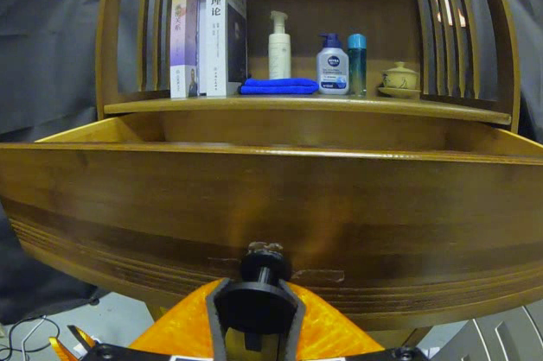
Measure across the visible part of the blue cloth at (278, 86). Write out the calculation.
Physical span ≈ 13.0 cm
Edge pixels: (240, 86), (317, 86)
Span in pixels = 317 - 240 = 77 px
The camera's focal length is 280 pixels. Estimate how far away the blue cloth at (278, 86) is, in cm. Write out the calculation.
Depth = focal length * physical span / span in pixels = 280 * 13.0 / 77 = 47.3 cm
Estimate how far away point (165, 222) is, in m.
0.159
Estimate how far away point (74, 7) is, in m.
0.595
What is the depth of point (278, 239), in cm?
14.9
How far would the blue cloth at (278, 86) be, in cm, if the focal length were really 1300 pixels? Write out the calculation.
Depth = focal length * physical span / span in pixels = 1300 * 13.0 / 77 = 219.5 cm
